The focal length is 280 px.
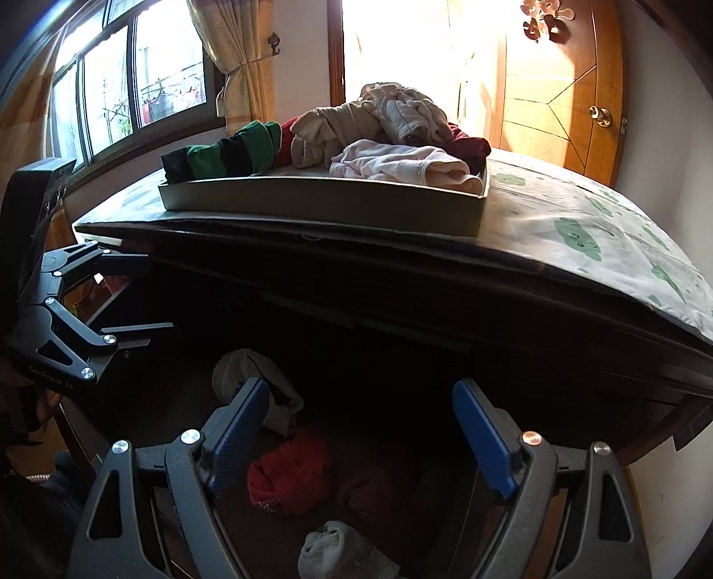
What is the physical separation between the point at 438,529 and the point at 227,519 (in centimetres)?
16.5

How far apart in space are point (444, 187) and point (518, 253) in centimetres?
5.9

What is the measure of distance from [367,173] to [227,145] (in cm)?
16.1

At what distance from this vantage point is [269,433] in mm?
214

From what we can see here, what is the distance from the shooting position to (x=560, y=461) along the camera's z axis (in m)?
0.058

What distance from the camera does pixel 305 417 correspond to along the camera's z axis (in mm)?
221

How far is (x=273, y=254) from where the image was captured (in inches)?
6.65

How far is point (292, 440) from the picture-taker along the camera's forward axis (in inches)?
7.68

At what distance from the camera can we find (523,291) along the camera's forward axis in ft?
0.412

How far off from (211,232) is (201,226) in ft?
0.047

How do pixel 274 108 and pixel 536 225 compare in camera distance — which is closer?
pixel 536 225

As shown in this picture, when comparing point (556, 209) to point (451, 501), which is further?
point (556, 209)

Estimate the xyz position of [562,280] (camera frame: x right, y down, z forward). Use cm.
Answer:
(11.1, -1.5, 11.9)

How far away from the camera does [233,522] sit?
0.492 feet

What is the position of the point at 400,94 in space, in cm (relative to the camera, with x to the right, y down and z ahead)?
(4.5, -23.6, 23.3)

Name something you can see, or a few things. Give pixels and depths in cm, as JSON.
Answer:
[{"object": "open drawer", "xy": [187, 409], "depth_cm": 22.3}]

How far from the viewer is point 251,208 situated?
0.183 meters

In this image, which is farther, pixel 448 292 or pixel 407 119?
pixel 407 119
